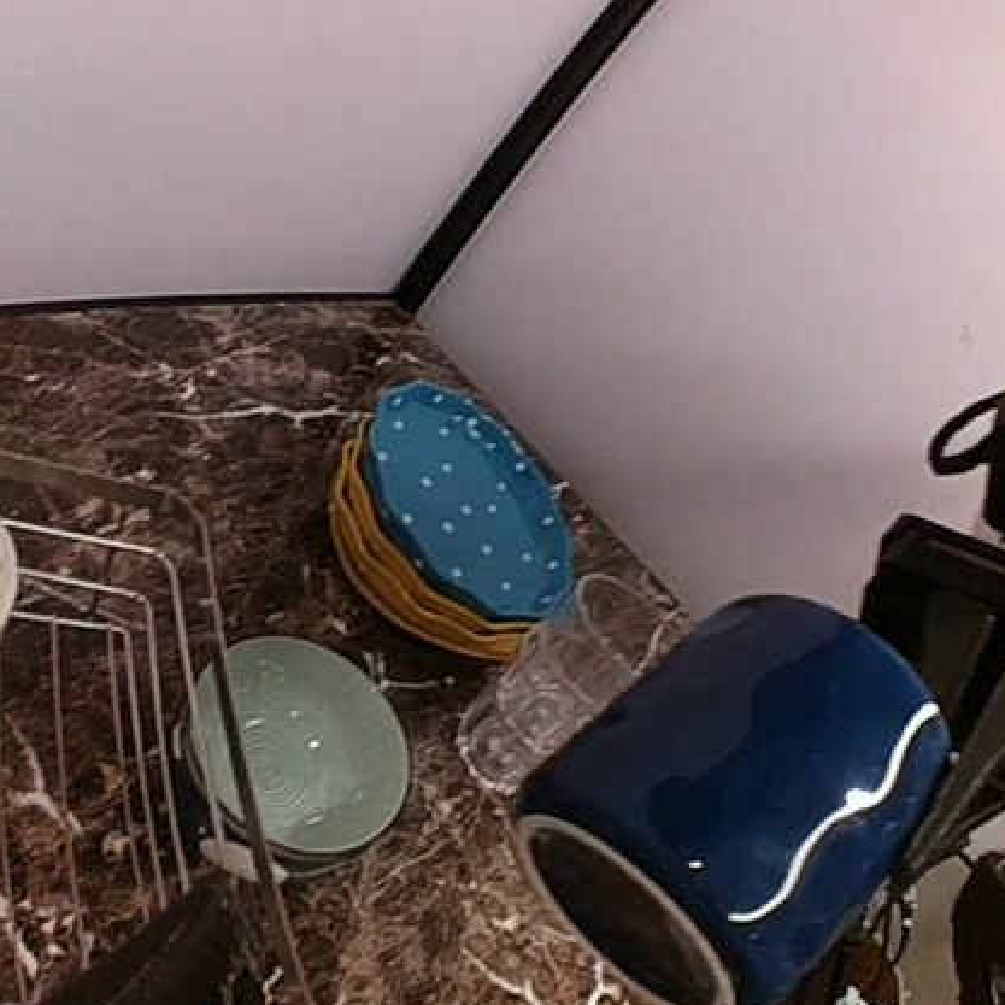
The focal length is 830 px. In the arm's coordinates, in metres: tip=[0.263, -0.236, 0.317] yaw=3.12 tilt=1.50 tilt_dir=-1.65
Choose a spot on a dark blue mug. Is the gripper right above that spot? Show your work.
Dark blue mug: pixel (726, 815)
Spot straight below the gripper: below the picture
Offset right in the picture ≈ 0.046 m
Offset up in the picture ≈ 0.050 m
Picture right, in the arm's axes = (cos(yaw), sin(yaw)) = (cos(3.12), sin(3.12)) = (-1.000, 0.022)
Picture up, in the arm's axes = (-sin(yaw), cos(yaw)) = (-0.022, -1.000)
Move = offset right × picture right + offset up × picture up = 0.046 × (-1.000, 0.022) + 0.050 × (-0.022, -1.000) = (-0.047, -0.049) m
New position = tip + move = (0.263, -0.236) + (-0.047, -0.049) = (0.216, -0.285) m
Distance to move = √((-0.047)² + (-0.049)²) = 0.068 m
Lined up (within 0.02 m)? 0.068 ≥ 0.02, so no
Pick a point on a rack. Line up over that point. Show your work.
Rack: pixel (10, 854)
Spot straight below the gripper: below the picture
Offset right in the picture ≈ -0.092 m
Offset up in the picture ≈ 0.106 m
Picture right, in the arm's axes = (cos(yaw), sin(yaw)) = (cos(3.12), sin(3.12)) = (-1.000, 0.022)
Picture up, in the arm's axes = (-sin(yaw), cos(yaw)) = (-0.022, -1.000)
Move = offset right × picture right + offset up × picture up = -0.092 × (-1.000, 0.022) + 0.106 × (-0.022, -1.000) = (0.090, -0.108) m
New position = tip + move = (0.263, -0.236) + (0.090, -0.108) = (0.353, -0.344) m
Distance to move = √(0.090² + (-0.108)²) = 0.141 m
Already lined up (within 0.02 m)? 0.141 ≥ 0.02, so no
